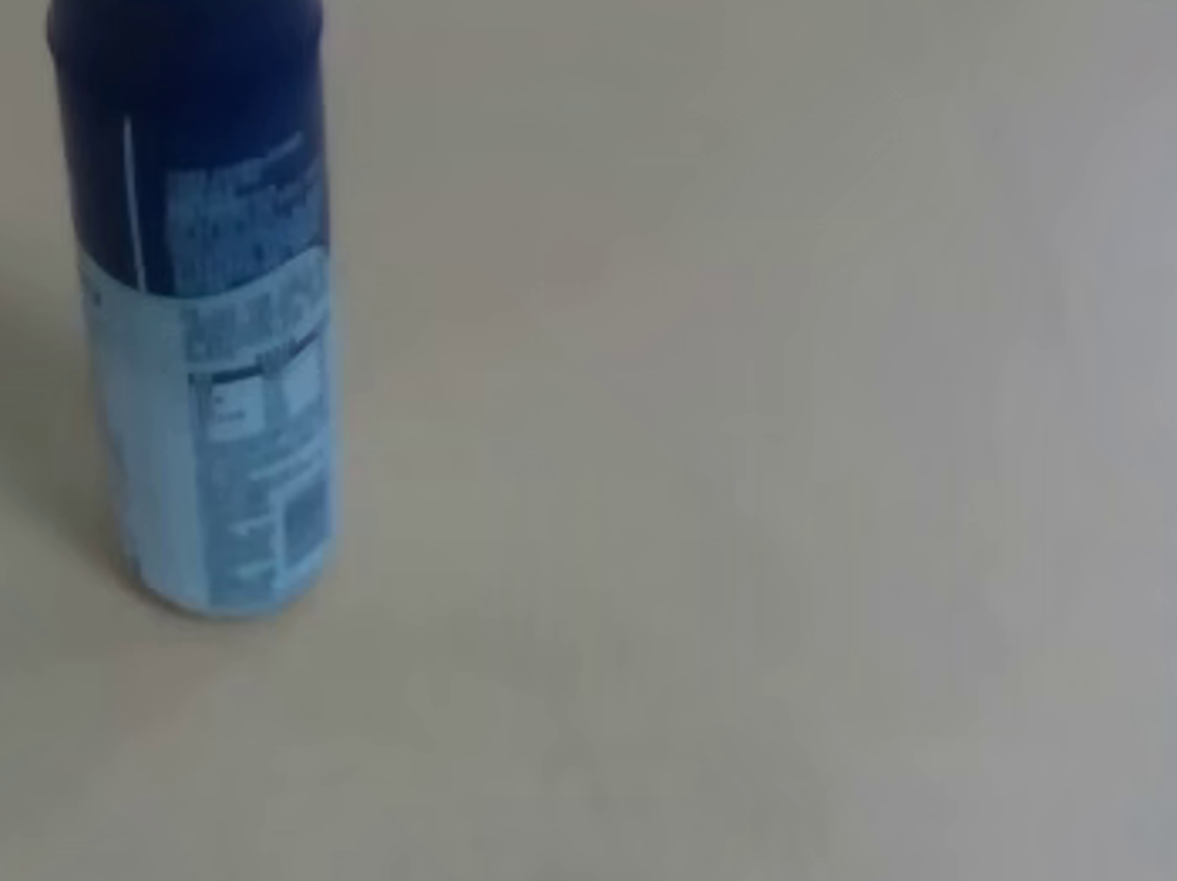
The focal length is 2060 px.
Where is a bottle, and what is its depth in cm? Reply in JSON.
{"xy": [183, 35], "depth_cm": 32.5}
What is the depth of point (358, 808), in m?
0.431
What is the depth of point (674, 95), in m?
0.551
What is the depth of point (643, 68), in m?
0.558
